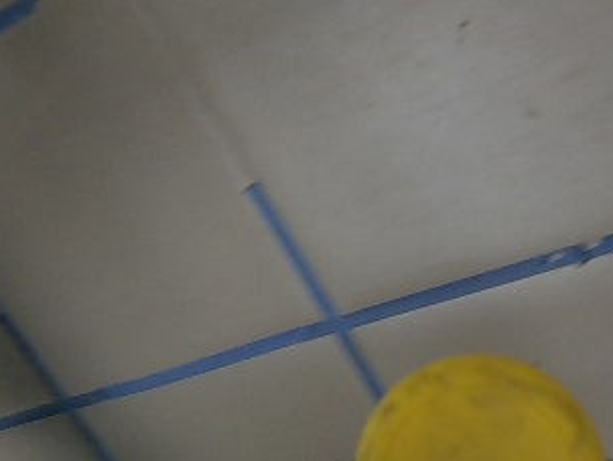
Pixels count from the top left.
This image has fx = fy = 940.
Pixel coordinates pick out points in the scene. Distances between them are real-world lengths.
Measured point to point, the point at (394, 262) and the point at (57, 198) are 22 cm apart.
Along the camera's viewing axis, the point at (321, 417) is 60 cm out.
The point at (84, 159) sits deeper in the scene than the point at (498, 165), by 11 cm.
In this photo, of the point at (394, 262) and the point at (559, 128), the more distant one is the point at (394, 262).
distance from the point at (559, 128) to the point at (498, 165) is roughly 4 cm
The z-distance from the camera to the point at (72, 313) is 64 cm.
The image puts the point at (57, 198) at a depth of 59 cm.
